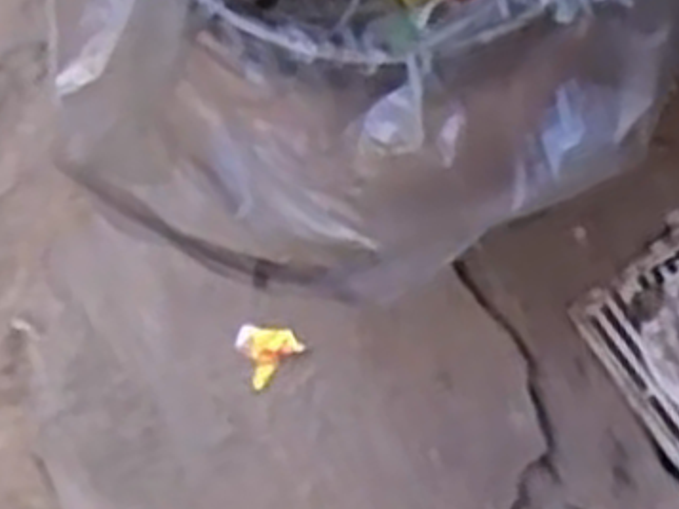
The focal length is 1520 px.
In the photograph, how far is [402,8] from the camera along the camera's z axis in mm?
936

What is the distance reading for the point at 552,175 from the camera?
824 millimetres

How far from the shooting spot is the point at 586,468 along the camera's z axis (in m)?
1.122

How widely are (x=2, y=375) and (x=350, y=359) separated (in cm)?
27.0

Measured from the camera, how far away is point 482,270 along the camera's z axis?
1153 millimetres

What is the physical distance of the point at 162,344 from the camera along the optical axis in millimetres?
1139

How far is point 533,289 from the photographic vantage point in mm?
1153

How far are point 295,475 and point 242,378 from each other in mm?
83

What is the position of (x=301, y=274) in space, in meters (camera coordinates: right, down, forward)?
(-0.024, 0.012, 0.931)

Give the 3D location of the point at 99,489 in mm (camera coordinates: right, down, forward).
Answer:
(-181, 177, 1130)

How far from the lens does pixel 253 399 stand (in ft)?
3.713

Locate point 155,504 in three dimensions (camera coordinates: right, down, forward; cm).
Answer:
(-13.8, 18.8, 112.4)

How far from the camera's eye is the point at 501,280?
3.782ft

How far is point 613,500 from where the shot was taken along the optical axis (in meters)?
1.114
